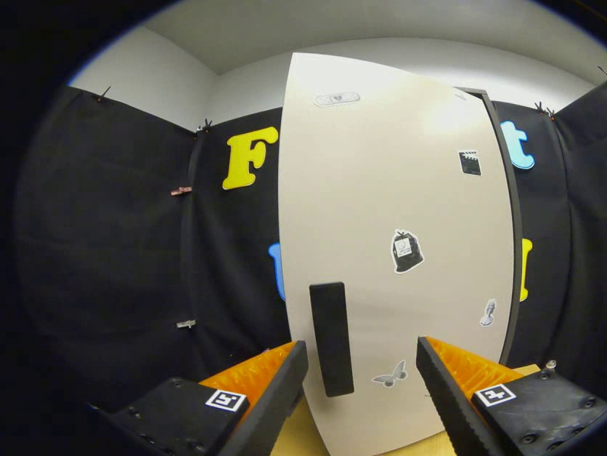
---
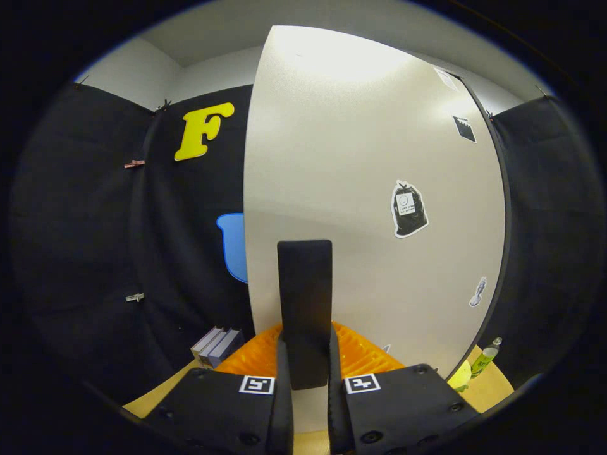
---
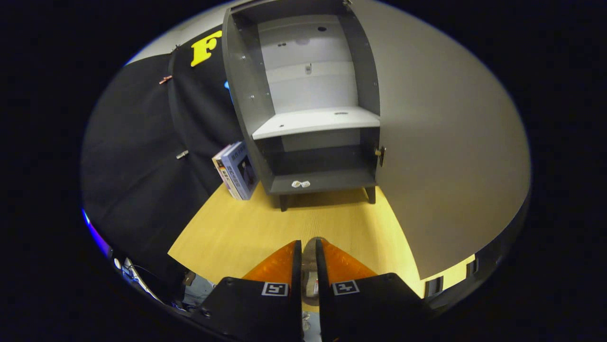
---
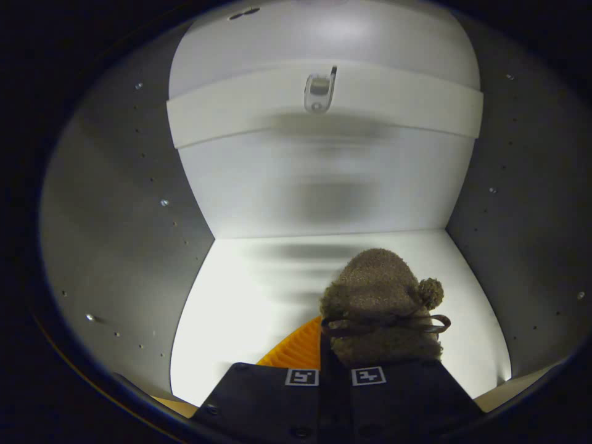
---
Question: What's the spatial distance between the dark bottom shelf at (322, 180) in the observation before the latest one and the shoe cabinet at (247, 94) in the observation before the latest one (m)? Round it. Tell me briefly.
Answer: About 0.36 m apart.

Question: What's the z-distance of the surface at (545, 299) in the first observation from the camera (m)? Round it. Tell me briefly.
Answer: Maybe 0.54 m.

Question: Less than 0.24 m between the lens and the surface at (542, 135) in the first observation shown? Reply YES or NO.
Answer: NO

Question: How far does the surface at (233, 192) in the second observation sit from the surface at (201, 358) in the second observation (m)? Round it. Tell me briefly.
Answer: Around 0.64 m, point to point.

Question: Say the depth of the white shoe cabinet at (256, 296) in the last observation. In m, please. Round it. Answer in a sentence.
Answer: The white shoe cabinet at (256, 296) in the last observation sits about 0.19 m away.

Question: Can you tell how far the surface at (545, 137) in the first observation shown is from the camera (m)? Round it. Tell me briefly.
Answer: Roughly 0.56 m.

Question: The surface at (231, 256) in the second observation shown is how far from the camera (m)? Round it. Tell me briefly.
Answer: Depth: 0.73 m.

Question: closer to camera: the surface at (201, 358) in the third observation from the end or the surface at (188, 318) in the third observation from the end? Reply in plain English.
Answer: The surface at (201, 358) in the third observation from the end, it seems.

